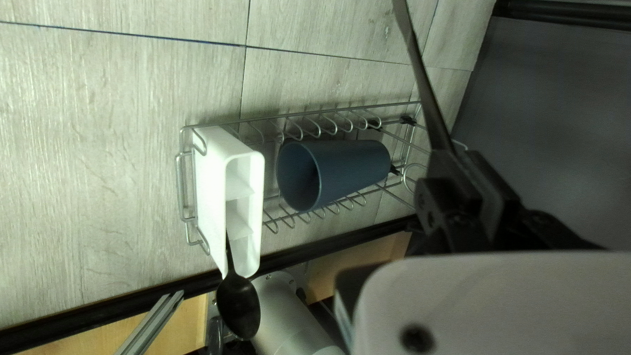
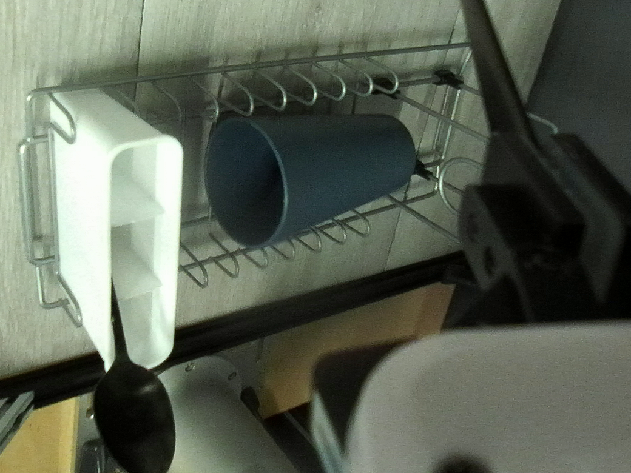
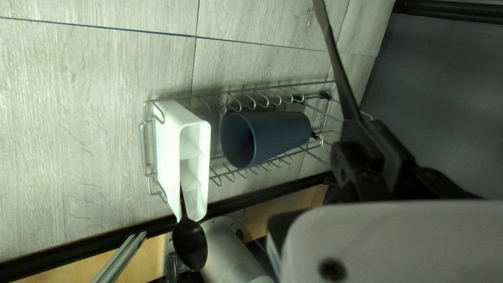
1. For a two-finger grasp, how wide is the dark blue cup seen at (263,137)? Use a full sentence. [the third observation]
The real-world width of the dark blue cup seen at (263,137) is close to 3.1 inches.
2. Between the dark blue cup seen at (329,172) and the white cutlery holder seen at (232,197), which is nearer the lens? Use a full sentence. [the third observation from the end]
When the white cutlery holder seen at (232,197) and the dark blue cup seen at (329,172) are compared by distance to the camera, the closer is the white cutlery holder.
